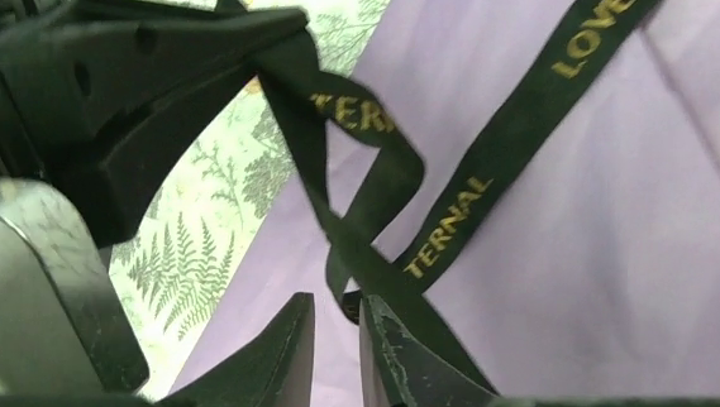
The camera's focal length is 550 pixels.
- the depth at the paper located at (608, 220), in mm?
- 196 mm
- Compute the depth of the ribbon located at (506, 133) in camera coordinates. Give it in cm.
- 21.9 cm
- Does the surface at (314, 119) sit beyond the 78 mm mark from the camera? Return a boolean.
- true
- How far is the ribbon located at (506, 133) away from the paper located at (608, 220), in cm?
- 5.1 cm
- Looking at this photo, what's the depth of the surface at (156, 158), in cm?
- 14.8 cm
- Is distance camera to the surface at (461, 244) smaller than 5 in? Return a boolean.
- false
